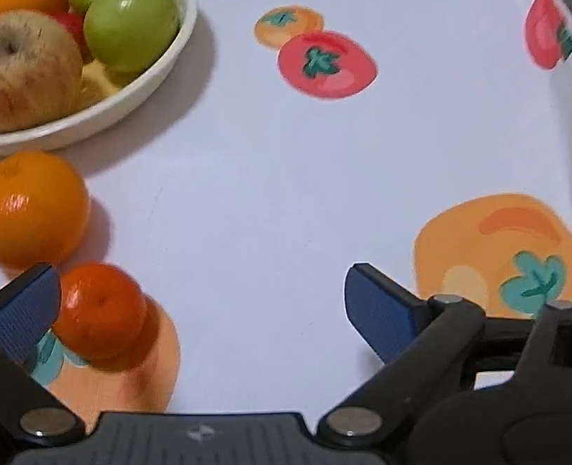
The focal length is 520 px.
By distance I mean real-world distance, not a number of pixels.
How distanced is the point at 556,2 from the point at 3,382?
363 mm

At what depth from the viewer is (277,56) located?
0.310 m

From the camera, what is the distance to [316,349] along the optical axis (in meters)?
0.214

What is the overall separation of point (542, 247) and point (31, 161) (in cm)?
24.5

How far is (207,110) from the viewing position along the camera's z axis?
285 millimetres

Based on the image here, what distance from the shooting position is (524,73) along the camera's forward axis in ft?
0.977

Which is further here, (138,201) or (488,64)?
(488,64)

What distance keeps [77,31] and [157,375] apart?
218 mm

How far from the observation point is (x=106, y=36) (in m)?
0.258

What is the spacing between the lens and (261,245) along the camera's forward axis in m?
0.241

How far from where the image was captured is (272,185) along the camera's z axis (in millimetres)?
258

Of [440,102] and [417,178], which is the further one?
[440,102]

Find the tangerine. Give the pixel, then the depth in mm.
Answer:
[98, 312], 190 mm

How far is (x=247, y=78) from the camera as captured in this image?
0.300m

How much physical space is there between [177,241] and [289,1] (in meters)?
0.203

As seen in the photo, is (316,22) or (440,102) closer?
(440,102)

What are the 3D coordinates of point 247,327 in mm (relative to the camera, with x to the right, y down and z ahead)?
(-16, 40, 219)

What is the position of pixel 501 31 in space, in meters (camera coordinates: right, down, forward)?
(0.153, -0.130, 0.319)
